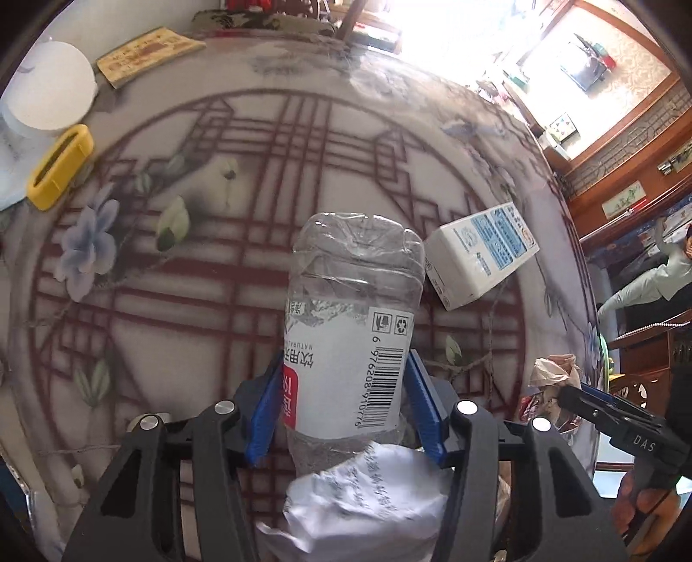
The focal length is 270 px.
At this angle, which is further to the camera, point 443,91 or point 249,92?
point 443,91

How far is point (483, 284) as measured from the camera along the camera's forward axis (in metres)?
0.16

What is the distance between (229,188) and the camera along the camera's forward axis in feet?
0.55

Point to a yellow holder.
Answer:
(61,167)

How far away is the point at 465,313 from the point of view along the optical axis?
0.631 ft

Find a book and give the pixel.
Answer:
(147, 54)

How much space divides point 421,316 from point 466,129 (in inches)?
11.53

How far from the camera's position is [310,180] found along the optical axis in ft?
0.62

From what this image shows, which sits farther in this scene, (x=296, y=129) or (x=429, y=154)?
(x=429, y=154)

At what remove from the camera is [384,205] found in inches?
7.90

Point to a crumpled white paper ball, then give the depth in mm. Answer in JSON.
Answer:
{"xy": [363, 506], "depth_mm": 59}

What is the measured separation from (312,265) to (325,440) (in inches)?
2.73

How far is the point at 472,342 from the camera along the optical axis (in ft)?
0.61

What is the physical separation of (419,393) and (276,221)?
0.454 feet

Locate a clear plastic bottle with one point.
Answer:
[353,329]

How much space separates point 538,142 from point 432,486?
9.366 feet

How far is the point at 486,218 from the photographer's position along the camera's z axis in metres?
0.18

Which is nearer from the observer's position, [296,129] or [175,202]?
[175,202]

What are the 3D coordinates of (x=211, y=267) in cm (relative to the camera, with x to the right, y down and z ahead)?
(-8.3, -1.5, 14.9)

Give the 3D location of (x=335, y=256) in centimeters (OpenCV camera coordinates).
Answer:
(-0.4, -1.3, 9.6)

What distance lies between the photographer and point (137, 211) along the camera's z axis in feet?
0.47
